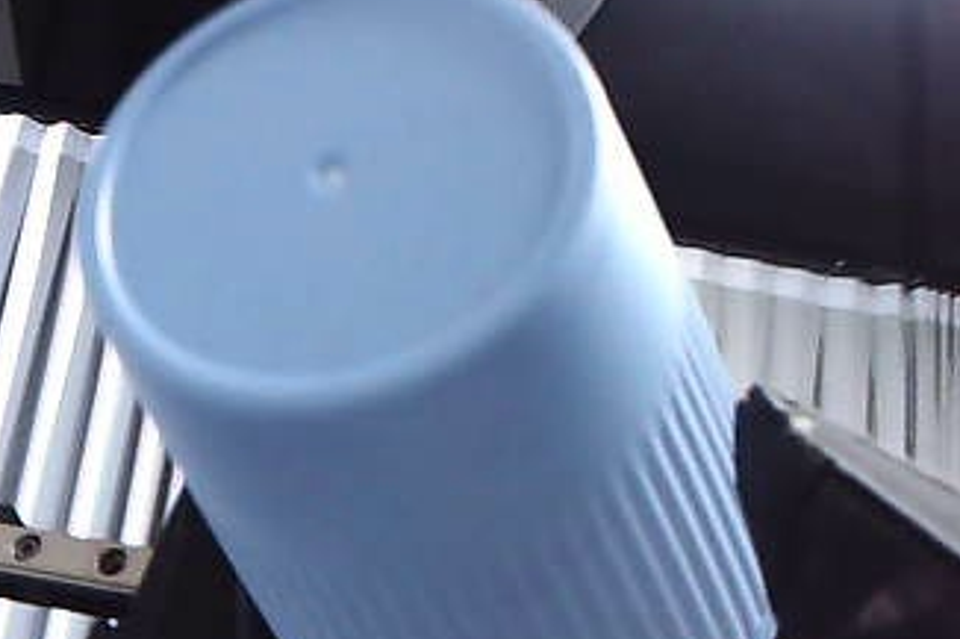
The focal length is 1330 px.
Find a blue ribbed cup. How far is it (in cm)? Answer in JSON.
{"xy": [401, 313], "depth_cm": 13.2}
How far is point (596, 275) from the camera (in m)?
0.135
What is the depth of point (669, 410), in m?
0.147
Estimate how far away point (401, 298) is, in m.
0.133
